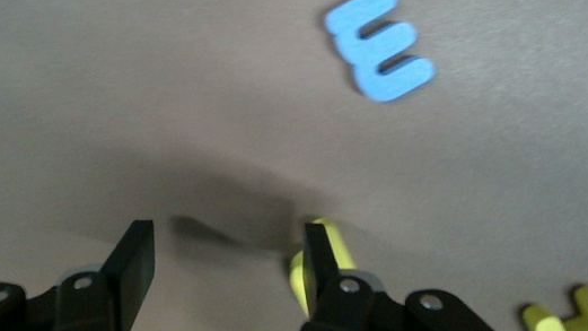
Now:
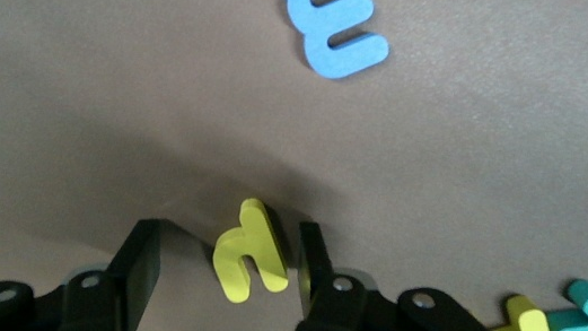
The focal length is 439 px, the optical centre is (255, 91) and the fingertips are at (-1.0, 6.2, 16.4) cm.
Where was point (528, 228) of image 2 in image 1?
[585, 219]
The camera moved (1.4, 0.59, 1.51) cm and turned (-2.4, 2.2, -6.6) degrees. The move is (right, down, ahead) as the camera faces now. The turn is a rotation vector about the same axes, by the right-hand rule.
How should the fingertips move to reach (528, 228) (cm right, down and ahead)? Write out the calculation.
In image 1: (585, 219)
Lens distortion: small
With the camera's turn undone = (585, 219) rotated by (2.4, -2.2, 6.6) degrees = (540, 231)
Parallax in x = 540 - 528 = 12 px
Pixels from centre = 540 - 255 = 285 px
Depth = (focal length × move right - pixels from centre × move ahead) / parallax = (439 × 1.4 - 285 × 1.51) / 12 = (614.6 - 430.35) / 12 = 184.25 / 12 = 15.4 cm
Right of the camera ≈ 9.7 cm
Down from the camera ≈ 4.9 cm
Offset = (right, down, depth) - fingertips = (9.7, 4.9, 15.4) - (-1.0, 6.2, 16.4) = (10.7, -1.3, -1.0) cm
Between the fingers? no
